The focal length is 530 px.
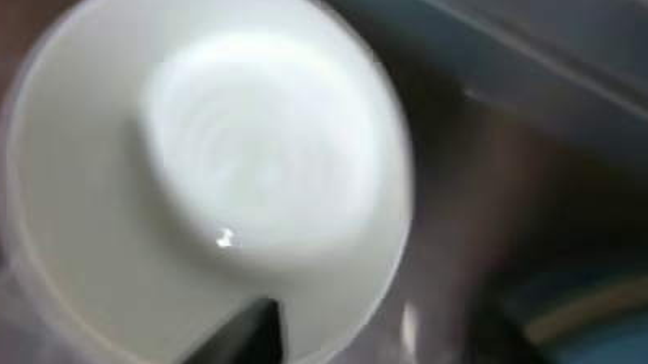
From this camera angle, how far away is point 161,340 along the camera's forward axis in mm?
179

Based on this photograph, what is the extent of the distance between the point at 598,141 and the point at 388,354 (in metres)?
0.117

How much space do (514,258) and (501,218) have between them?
0.64 inches

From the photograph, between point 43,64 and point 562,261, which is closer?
point 43,64

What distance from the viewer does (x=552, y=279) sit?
20.1cm

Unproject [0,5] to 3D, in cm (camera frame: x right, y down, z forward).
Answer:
(-13.7, -7.5, 23.2)

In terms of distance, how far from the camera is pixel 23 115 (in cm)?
16.4

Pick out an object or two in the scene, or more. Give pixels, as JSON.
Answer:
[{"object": "white bowl", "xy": [202, 163]}]

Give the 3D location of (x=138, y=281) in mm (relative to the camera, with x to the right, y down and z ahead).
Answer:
(-61, 33, 185)

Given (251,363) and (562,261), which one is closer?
(251,363)

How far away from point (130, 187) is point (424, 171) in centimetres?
10.7

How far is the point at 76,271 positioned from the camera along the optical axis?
175 millimetres

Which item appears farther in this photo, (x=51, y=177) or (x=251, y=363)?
(x=51, y=177)

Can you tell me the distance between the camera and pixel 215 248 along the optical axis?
20.0cm

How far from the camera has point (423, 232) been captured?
0.208 metres

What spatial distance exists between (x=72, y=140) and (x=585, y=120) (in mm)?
178

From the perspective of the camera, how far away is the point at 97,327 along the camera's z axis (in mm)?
171

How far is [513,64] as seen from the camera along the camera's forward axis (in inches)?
7.56
